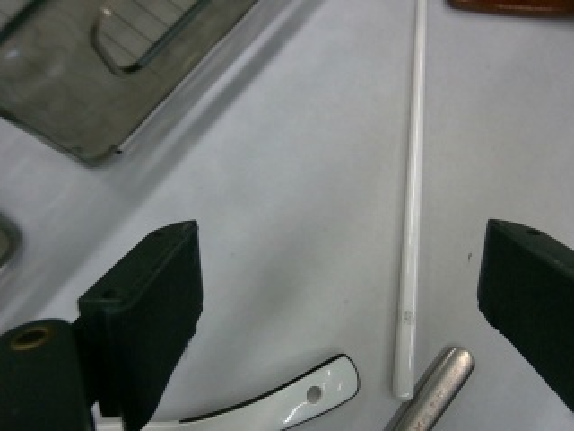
**distance camera the white spoon at pixel x=289, y=404
Roughly is fine.**
14 cm

**Guess how far the metal handle at pixel x=431, y=381 is from the lens. Roughly is fine.**
16 cm

**Give the 3D distance separating the white spoon at pixel x=289, y=404 and the metal handle at pixel x=431, y=381. Roughly is fine.**
6 cm

**How far away from the viewer does the surface at x=363, y=219 sit? Roughly is fine.**
17 cm

**Estimate, in the real 3D scene, the distance from the surface at x=110, y=47 to the surface at x=314, y=299. Roughly is fine.**
12 cm

**how far between the surface at x=133, y=171 and the surface at x=262, y=209
Roughly is fine.**
6 cm

**More than 10 cm between the camera and the surface at x=262, y=209? Answer yes or no.**
Yes

